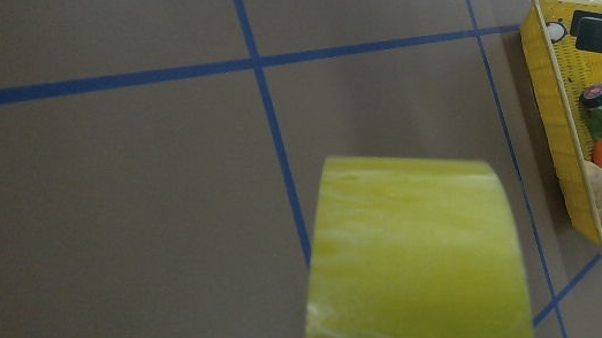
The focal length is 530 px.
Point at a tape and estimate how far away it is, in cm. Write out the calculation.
Location: (418, 283)
Opposite edges: (312, 262), (522, 262)
Span in the image = 522 - 312 = 210 px
Actual span ≈ 4.8 cm
Depth = focal length * actual span / span in the image = 530 * 4.8 / 210 = 12.1 cm
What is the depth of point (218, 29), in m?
0.473
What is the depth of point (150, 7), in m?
0.433
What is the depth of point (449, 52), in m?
0.714
